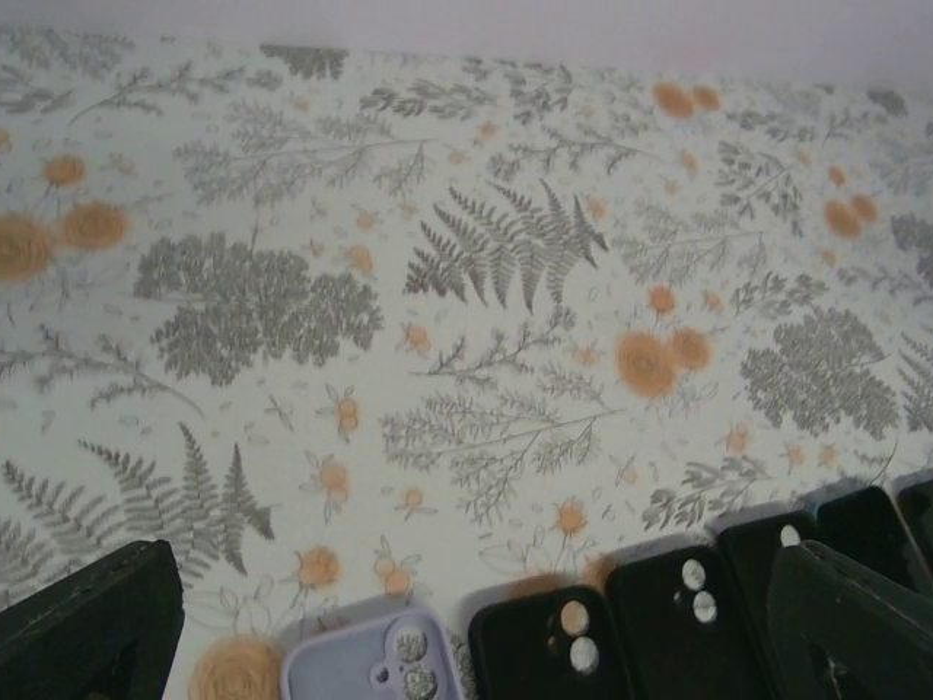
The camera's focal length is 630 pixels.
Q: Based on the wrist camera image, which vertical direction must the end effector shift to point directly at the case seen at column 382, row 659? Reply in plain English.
In this camera frame, the fingers aim at the case seen at column 382, row 659 once they move down.
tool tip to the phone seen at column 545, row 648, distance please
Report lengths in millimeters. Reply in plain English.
Measured at the fingertips, my distance to the phone seen at column 545, row 648 is 247mm.
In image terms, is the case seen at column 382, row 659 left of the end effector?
yes
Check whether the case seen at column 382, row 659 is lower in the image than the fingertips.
Yes.
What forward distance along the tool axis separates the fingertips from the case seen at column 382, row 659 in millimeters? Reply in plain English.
The remaining forward travel before the fingers are even with the case seen at column 382, row 659 is 130mm.
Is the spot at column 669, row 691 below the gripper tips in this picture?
Yes.
